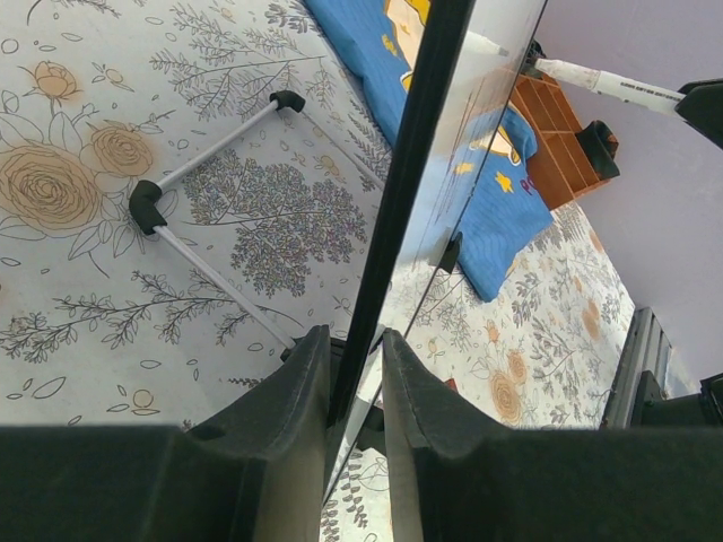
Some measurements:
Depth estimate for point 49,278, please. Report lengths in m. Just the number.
0.181
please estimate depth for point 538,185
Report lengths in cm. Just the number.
57.1
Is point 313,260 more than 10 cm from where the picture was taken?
Yes.
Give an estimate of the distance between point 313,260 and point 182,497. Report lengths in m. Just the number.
0.249
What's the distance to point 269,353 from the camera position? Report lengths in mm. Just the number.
236
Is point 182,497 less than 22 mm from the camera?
No.
